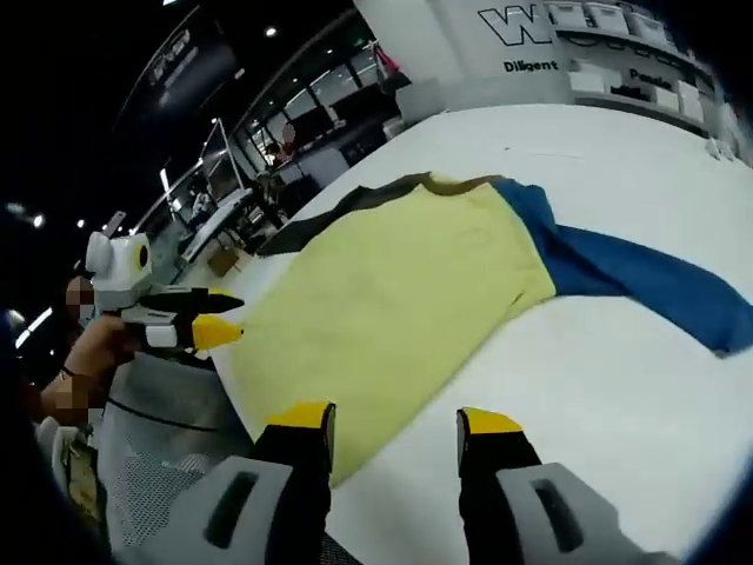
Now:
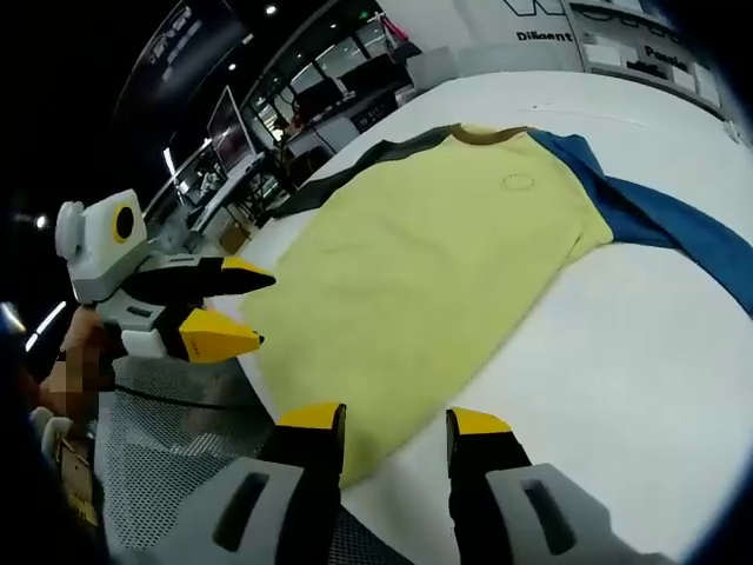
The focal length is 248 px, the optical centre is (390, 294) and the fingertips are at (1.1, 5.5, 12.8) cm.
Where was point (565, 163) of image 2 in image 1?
[520, 216]
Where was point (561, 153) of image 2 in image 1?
[519, 205]
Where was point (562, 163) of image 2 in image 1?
[518, 216]
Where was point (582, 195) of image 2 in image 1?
[532, 251]
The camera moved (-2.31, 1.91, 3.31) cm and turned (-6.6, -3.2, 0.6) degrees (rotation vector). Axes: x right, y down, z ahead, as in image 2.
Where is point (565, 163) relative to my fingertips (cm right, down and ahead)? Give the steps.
In image 1: (520, 216)
Lens distortion: too large to triangulate
Estimated depth ≈ 17.1 cm
Right of the camera ≈ 16.9 cm
Down from the camera ≈ -12.8 cm
Offset = (right, down, depth) - fingertips = (16.9, -12.8, 17.1) - (1.1, 5.5, 12.8) = (15.8, -18.3, 4.3) cm
If I closed now, would that point be between the fingertips? no
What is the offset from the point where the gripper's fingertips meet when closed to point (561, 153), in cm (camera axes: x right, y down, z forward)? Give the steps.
In image 1: (519, 205)
Lens distortion: too large to triangulate
Estimated depth ≈ 17.8 cm
Right of the camera ≈ 17.5 cm
Down from the camera ≈ -14.5 cm
Offset = (right, down, depth) - fingertips = (17.5, -14.5, 17.8) - (1.1, 5.5, 12.8) = (16.4, -20.0, 5.0) cm
If I closed now, would that point be between the fingertips? no
